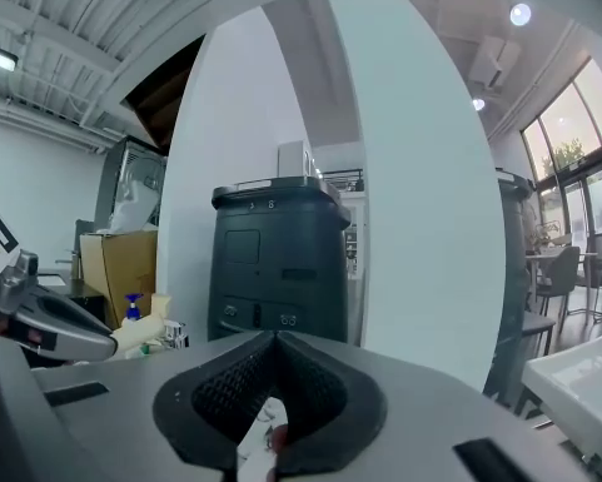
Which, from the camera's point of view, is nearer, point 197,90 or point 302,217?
point 302,217

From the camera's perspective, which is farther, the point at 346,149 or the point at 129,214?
the point at 346,149

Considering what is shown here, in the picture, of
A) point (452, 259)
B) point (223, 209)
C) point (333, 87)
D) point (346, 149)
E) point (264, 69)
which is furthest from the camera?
point (346, 149)

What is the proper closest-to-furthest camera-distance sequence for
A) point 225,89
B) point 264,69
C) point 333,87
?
point 225,89 → point 264,69 → point 333,87

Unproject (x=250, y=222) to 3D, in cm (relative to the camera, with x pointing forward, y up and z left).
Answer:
(68.7, 7.1, 18.6)

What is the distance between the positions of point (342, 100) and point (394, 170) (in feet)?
16.859

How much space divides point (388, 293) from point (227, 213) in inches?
25.97

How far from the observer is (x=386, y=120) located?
269 mm

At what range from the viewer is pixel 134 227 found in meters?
1.186

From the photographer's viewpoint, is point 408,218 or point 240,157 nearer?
point 408,218

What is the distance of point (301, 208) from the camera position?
0.656 metres

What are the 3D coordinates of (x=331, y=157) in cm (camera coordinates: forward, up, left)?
(541.6, 249.8, -93.3)

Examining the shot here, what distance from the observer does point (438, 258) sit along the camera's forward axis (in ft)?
0.787

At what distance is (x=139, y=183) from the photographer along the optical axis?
1.241 meters

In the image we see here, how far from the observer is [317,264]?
632 mm

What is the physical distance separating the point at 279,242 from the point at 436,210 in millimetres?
490

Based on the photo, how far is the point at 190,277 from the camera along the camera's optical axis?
816 mm

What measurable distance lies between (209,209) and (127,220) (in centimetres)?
88.5

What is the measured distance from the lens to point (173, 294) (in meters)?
0.714

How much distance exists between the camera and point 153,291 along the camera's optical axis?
73.0 centimetres

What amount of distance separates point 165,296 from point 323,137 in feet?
19.538

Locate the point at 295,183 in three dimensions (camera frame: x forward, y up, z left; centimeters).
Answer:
(61.8, 19.2, 1.5)

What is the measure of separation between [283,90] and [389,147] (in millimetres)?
2607
